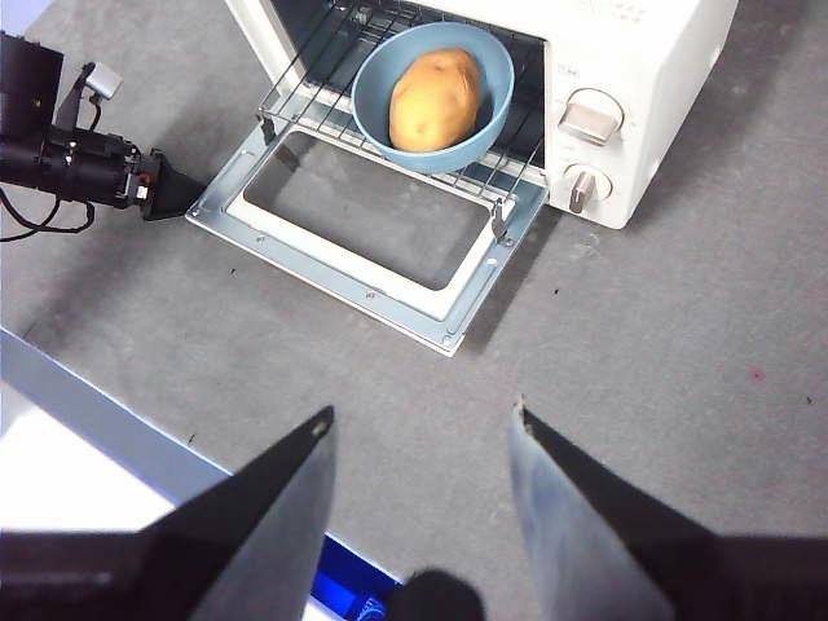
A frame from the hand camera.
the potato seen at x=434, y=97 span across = 6.4 cm
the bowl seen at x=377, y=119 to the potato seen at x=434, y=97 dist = 6.4 cm
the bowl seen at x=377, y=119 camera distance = 45.9 cm
